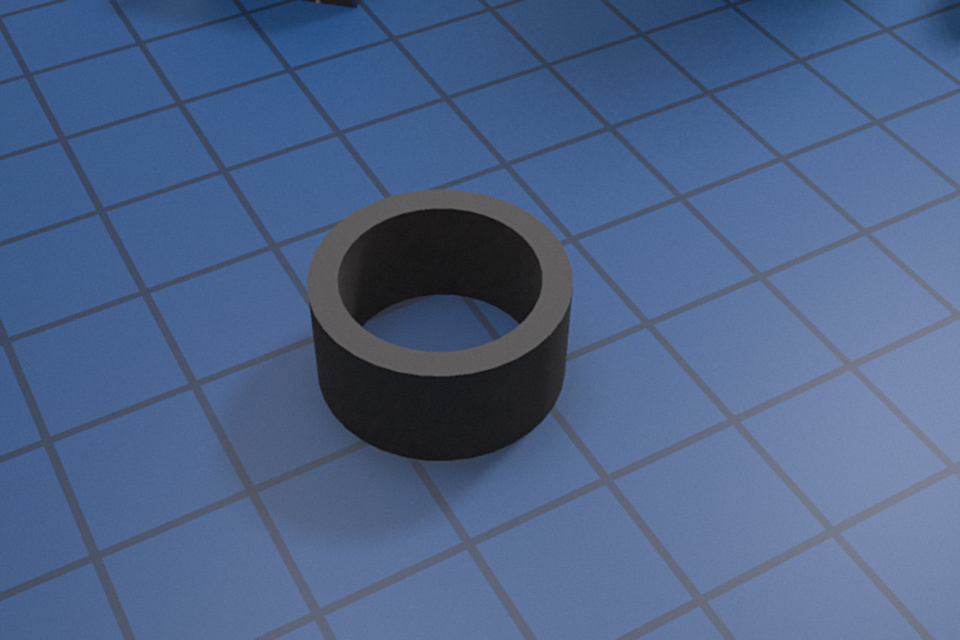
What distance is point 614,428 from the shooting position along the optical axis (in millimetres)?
488

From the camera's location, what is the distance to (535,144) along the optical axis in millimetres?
606

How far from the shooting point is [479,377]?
44.6cm

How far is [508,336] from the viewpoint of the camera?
455mm

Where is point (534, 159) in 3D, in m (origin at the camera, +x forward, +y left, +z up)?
(0.599, -0.025, 0.075)

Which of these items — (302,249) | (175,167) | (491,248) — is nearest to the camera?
(491,248)

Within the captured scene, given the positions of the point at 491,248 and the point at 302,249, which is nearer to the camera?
the point at 491,248

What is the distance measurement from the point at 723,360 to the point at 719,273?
1.97 inches

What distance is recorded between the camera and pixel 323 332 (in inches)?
18.05

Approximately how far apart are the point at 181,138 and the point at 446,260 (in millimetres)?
165

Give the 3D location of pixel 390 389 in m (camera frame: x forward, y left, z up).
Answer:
(0.451, 0.031, -0.024)

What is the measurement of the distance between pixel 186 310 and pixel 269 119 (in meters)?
0.130

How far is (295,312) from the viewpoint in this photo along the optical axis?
0.528 m

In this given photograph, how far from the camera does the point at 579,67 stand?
649 mm

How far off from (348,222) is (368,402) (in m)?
0.076

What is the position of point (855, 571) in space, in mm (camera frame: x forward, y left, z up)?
(445, -130, -87)

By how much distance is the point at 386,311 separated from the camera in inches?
20.84

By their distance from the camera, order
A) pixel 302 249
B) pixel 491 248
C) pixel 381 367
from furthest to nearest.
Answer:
pixel 302 249, pixel 491 248, pixel 381 367

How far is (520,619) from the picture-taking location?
431mm

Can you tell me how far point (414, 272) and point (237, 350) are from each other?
0.255ft

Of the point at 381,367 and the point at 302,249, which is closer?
the point at 381,367

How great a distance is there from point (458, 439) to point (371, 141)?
19.3 centimetres
